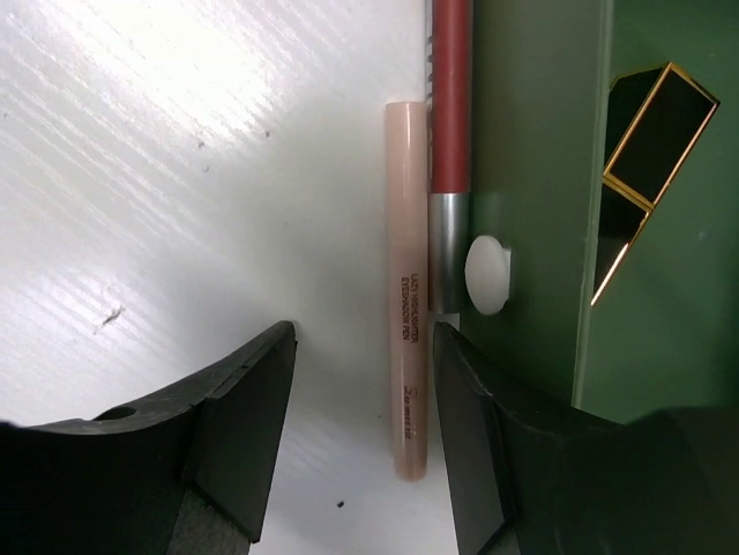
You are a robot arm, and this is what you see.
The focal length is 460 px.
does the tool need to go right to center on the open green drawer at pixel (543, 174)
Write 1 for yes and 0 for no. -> 1
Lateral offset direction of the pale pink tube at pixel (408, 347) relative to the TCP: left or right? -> right
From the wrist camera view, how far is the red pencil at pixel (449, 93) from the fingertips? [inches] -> 3.1 inches
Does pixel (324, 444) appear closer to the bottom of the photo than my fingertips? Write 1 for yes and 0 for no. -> 1
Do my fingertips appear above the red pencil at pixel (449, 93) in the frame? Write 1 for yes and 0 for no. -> 0
